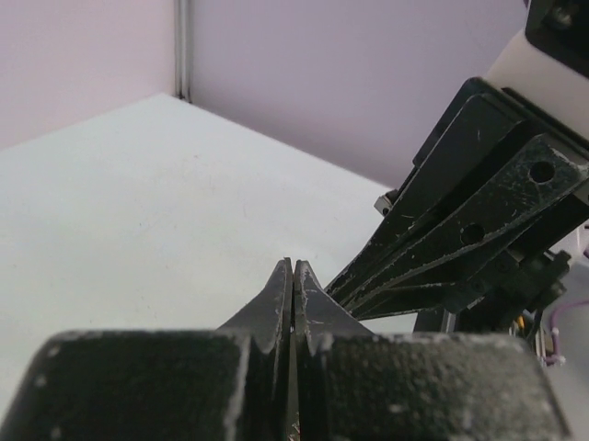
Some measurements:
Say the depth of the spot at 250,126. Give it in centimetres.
88.4cm

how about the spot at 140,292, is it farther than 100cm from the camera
no

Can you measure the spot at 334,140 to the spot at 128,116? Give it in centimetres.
44.1cm

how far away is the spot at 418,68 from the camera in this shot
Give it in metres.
0.662m

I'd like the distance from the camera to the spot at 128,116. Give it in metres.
0.743m

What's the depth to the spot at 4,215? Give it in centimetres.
48.4cm

